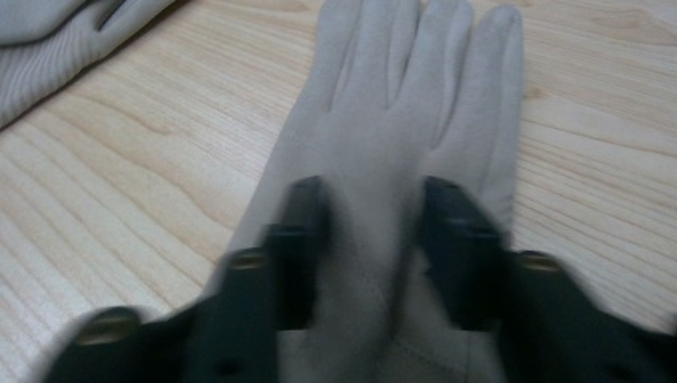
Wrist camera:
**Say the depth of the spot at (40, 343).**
0.100 meters

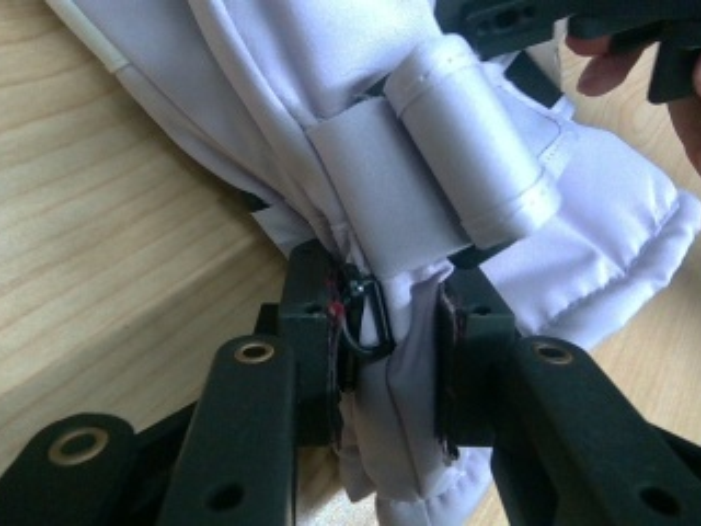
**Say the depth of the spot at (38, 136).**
0.098 meters

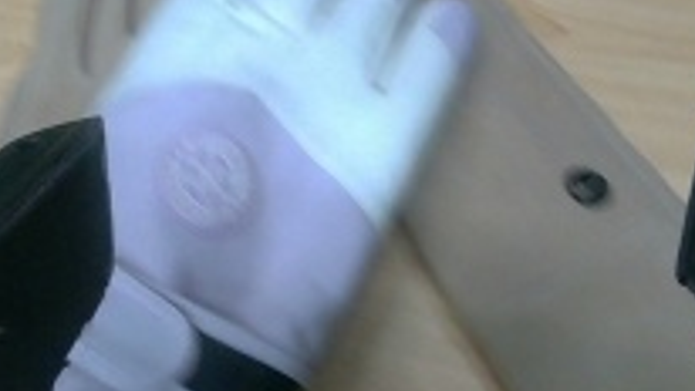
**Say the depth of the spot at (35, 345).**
0.074 meters

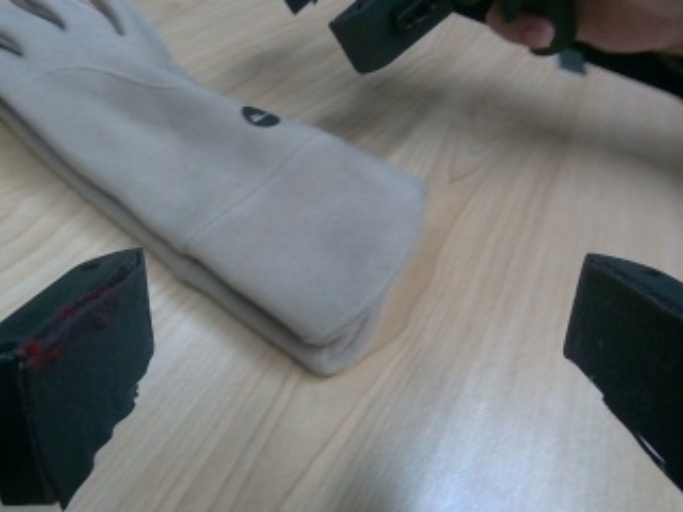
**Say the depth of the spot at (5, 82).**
0.175 meters

